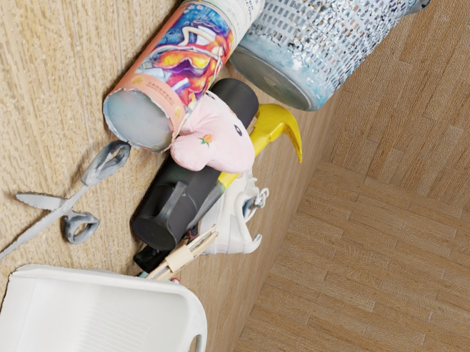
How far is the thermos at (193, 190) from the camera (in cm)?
80.2
